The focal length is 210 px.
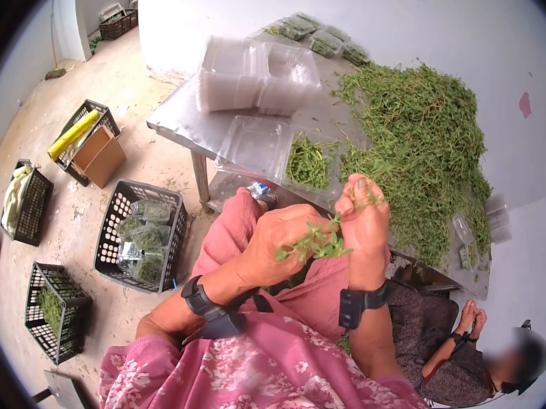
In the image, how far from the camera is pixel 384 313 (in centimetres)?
27.4

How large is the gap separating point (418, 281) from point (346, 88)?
5.369ft

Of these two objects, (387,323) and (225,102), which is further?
(225,102)

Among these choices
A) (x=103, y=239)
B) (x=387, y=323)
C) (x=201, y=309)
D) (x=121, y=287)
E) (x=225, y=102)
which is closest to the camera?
(x=201, y=309)

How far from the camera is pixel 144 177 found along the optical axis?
1094 millimetres

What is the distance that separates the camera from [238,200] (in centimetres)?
53.3

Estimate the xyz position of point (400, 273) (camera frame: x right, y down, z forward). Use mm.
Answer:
(803, 435, 1097)

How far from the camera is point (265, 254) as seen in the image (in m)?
0.212

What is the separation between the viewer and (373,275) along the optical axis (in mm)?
268

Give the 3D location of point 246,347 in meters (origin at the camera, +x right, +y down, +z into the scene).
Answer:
(-0.039, 0.187, 0.228)

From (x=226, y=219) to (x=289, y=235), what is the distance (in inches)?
12.80

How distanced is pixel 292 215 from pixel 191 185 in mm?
1057

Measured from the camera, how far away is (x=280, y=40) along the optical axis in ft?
1.853

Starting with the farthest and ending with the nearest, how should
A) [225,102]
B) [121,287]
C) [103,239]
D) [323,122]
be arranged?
1. [121,287]
2. [103,239]
3. [323,122]
4. [225,102]

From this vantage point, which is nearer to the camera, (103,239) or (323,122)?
(323,122)

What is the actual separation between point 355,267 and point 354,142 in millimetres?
346

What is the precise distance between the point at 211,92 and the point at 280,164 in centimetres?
19.3

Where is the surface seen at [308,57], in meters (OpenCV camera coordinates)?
(0.071, -0.326, 0.374)

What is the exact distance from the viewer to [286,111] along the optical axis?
427 millimetres

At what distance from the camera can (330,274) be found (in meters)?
0.398

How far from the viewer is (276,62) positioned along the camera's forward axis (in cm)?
39.7

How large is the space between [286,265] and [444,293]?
5.655ft

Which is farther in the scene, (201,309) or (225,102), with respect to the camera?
(225,102)
